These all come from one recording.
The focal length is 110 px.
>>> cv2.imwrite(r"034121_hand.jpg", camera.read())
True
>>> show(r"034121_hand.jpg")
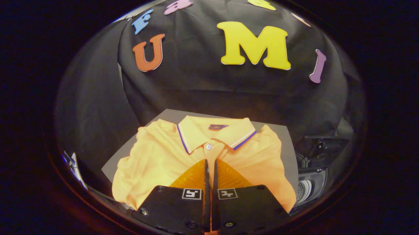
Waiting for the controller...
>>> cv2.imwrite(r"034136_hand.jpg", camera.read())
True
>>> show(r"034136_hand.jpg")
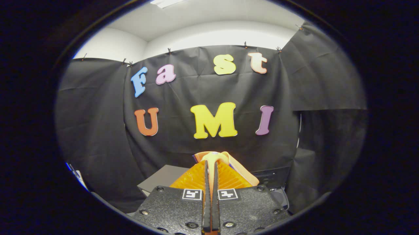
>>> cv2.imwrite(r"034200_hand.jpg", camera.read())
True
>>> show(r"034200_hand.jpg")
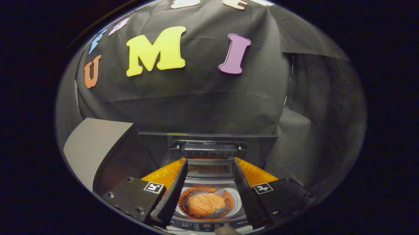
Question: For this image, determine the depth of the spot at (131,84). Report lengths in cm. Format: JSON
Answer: {"estimate_cm": 45.6}

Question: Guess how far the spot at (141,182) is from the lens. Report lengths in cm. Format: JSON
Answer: {"estimate_cm": 5.6}

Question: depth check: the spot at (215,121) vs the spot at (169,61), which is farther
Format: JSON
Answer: {"estimate": "spot at (215,121)"}

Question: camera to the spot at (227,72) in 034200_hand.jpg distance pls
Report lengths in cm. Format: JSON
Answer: {"estimate_cm": 54.3}

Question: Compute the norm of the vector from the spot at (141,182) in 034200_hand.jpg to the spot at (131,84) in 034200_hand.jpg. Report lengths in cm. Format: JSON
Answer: {"estimate_cm": 65.7}

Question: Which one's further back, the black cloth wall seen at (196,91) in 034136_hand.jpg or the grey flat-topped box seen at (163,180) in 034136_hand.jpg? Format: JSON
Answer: {"estimate": "black cloth wall"}

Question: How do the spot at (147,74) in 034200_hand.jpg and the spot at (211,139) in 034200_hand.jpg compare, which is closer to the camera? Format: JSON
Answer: {"estimate": "spot at (211,139) in 034200_hand.jpg"}

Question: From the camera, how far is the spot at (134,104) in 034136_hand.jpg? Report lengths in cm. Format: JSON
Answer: {"estimate_cm": 87.8}

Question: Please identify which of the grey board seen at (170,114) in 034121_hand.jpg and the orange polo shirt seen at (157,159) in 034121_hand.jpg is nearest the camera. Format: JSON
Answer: {"estimate": "orange polo shirt"}

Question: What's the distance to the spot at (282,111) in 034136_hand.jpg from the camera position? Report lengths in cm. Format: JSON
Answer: {"estimate_cm": 80.1}

